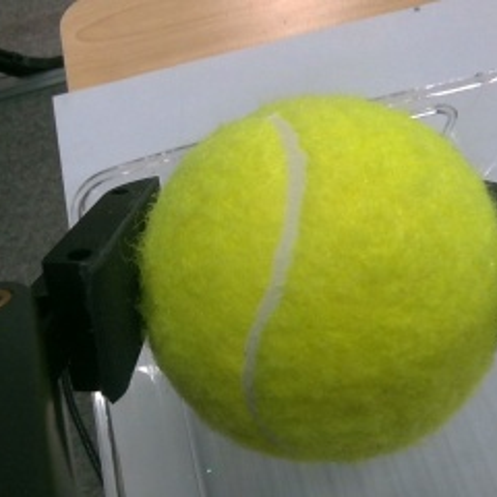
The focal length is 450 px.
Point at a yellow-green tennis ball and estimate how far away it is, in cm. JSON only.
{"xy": [324, 251], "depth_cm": 6.8}
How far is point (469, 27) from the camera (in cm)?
23.8
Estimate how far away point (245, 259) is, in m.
0.071
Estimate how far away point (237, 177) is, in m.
0.075
